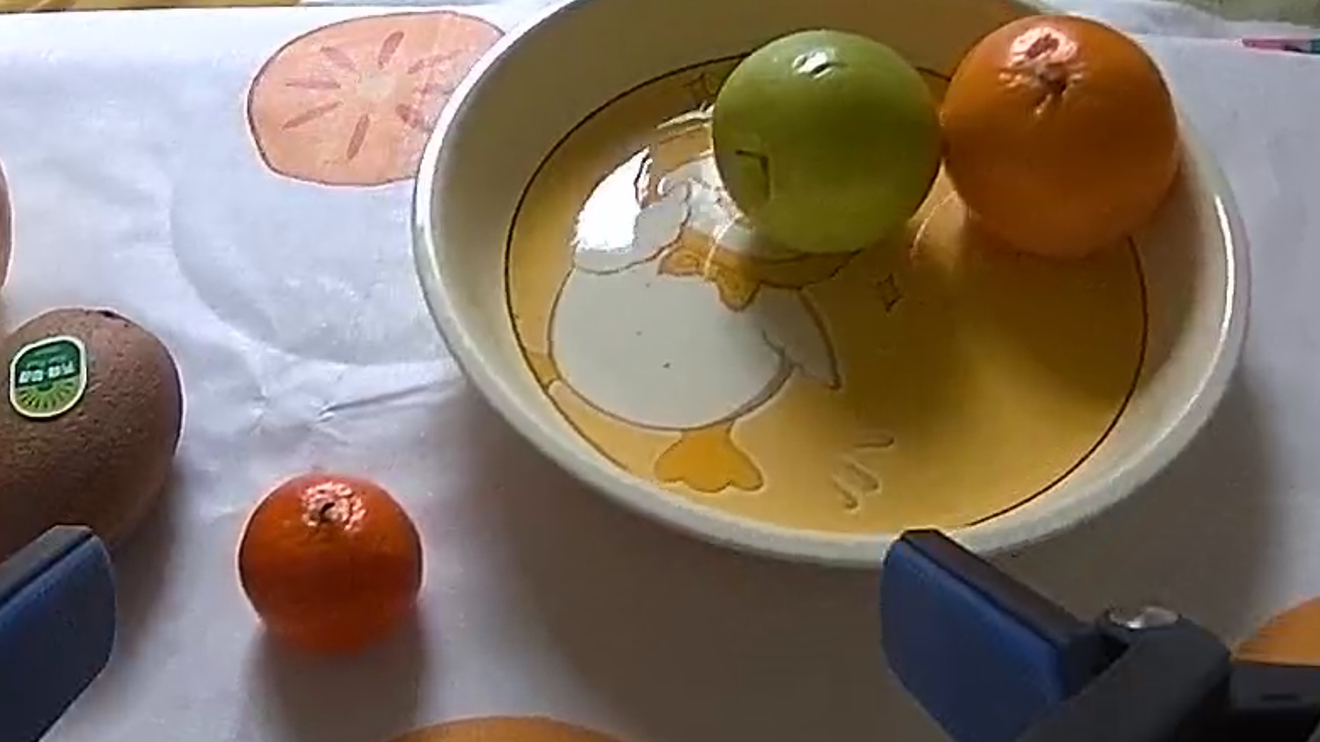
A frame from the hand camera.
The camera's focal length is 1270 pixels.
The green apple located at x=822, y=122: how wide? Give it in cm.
Somewhere near 5.4 cm.
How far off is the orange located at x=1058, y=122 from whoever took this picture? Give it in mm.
I'd say 270 mm.
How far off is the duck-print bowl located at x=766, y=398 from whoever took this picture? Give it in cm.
It's 28.1 cm away.
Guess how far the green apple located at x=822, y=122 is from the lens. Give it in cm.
28.1 cm or so.
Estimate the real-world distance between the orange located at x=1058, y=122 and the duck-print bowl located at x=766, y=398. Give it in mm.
About 94 mm apart.
